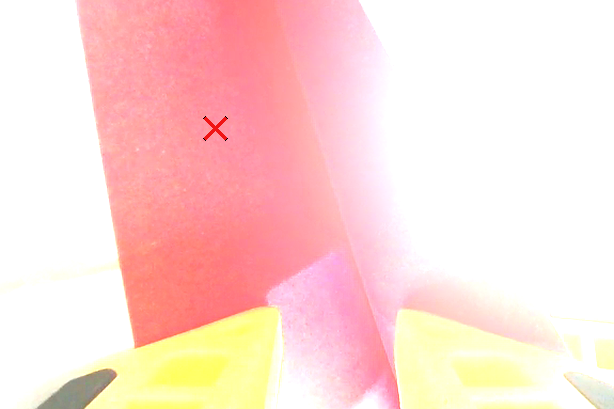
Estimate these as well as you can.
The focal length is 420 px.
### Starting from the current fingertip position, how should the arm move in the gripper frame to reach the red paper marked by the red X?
0.021 m to the left; 0.048 m up; 0.002 m back.

